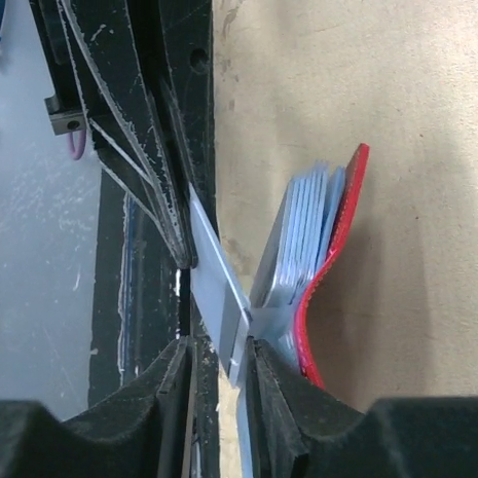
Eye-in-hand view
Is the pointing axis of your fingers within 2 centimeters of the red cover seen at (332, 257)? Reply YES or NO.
NO
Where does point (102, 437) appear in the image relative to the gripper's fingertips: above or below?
below
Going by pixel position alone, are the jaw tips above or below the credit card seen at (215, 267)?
below
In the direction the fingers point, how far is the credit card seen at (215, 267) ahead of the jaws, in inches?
1.8 inches
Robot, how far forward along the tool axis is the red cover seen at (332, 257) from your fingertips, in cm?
3.1 centimeters
